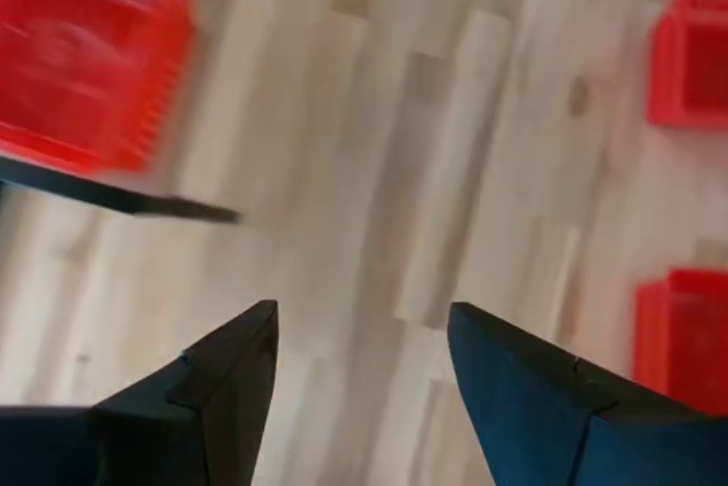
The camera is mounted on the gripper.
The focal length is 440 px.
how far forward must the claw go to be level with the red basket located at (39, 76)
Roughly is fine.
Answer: 0.16 m
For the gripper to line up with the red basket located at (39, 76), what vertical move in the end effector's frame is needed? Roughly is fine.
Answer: up 0.06 m
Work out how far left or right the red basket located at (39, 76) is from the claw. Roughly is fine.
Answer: left 0.17 m
